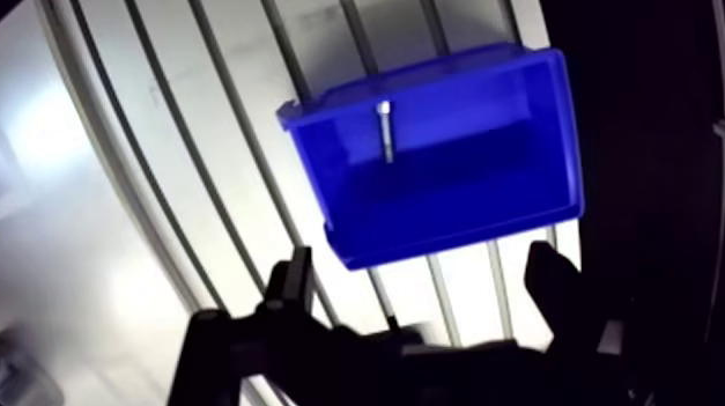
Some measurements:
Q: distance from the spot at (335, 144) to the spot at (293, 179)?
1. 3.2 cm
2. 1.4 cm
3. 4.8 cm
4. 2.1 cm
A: 3
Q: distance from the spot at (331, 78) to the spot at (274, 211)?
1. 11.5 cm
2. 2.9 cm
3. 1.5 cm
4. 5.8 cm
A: 1
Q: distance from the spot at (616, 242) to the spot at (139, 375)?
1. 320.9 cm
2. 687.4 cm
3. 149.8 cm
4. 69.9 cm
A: 3
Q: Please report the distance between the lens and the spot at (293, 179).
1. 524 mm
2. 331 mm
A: 2
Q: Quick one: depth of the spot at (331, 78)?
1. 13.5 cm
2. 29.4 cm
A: 2
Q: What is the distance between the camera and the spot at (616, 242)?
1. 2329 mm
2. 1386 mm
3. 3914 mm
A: 2
